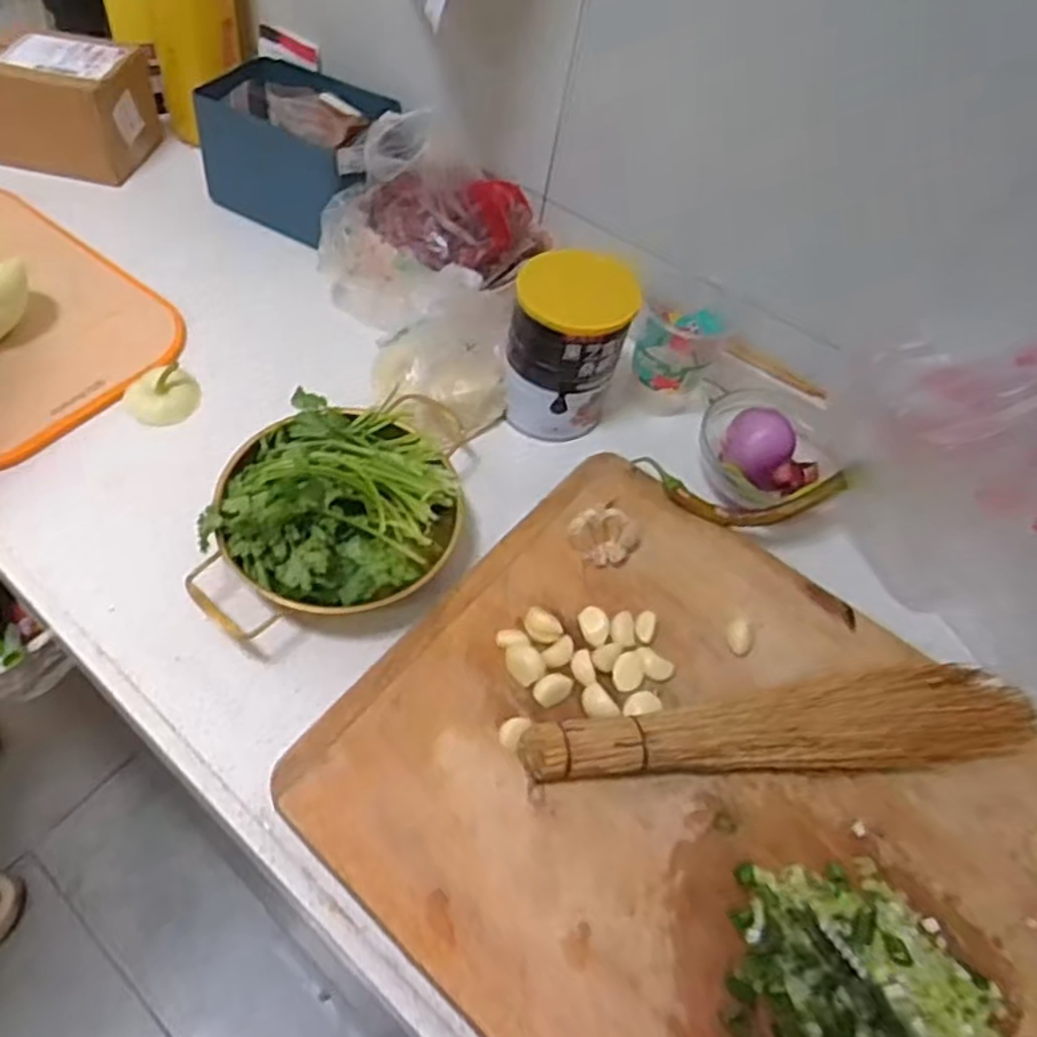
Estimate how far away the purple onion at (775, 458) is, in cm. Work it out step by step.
Opposite edges: (739, 411), (790, 496)
Real size ≈ 8.5 cm
Size in the image = sqrt((790 - 739)^2 + (496 - 411)^2) = 99 px
Focal length ≈ 820 px
Depth = focal length * real size / size in the image = 820 * 8.5 / 99 = 70.4 cm
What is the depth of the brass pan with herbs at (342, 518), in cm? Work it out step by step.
Opposite edges: (198, 521), (465, 521)
Real size ≈ 21.1 cm
Size in the image = 465 - 198 = 267 px
Depth = focal length * real size / size in the image = 820 * 21.1 / 267 = 64.8 cm
